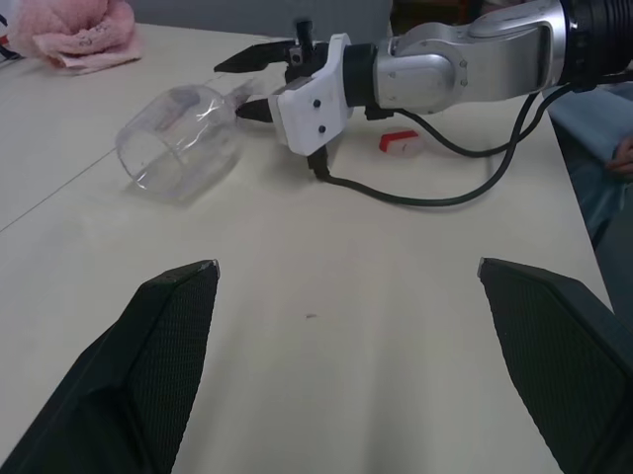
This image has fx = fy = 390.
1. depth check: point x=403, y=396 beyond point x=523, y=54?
no
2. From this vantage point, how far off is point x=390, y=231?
27.9 centimeters
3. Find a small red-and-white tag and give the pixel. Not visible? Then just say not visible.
x=400, y=141
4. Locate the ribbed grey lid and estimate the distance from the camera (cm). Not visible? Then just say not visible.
not visible
